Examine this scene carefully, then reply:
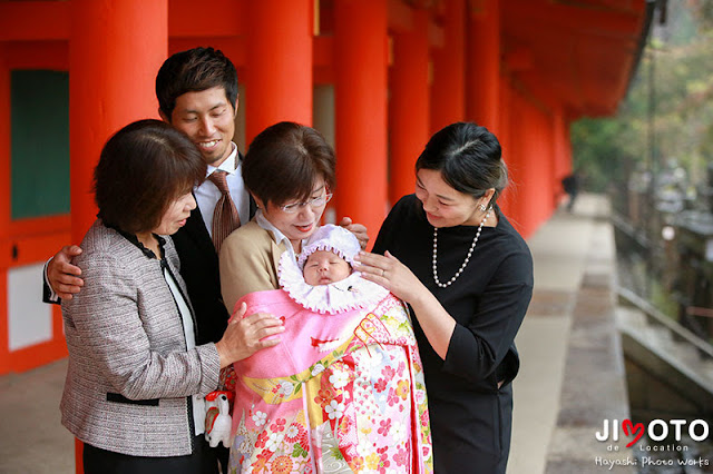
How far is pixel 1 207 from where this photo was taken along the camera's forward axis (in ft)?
18.6

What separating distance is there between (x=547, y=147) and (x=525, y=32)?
12940 millimetres

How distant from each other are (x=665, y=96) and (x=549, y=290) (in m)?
27.8

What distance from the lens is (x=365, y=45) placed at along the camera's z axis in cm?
534

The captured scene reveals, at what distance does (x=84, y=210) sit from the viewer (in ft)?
8.88

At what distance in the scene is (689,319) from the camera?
562 inches

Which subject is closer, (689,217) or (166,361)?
(166,361)

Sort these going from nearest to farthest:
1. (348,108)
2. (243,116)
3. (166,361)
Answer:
(166,361) < (348,108) < (243,116)

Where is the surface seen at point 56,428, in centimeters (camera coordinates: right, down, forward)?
(-161, 103, 445)

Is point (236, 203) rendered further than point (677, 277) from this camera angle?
No

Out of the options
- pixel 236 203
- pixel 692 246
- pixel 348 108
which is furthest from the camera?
pixel 692 246

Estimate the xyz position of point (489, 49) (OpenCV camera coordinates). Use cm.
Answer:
(139, -196, 865)

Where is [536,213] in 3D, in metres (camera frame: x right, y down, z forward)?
(3.76, -0.50, 17.38)

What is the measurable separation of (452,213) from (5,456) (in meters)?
3.01

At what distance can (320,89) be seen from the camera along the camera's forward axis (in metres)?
8.84

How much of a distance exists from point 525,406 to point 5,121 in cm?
395

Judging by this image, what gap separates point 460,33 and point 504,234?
6162 mm

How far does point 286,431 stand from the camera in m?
1.84

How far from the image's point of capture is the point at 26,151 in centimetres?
601

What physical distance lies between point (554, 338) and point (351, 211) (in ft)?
8.27

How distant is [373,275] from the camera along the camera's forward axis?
189cm

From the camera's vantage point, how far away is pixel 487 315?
2016 millimetres

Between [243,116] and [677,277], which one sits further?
[677,277]
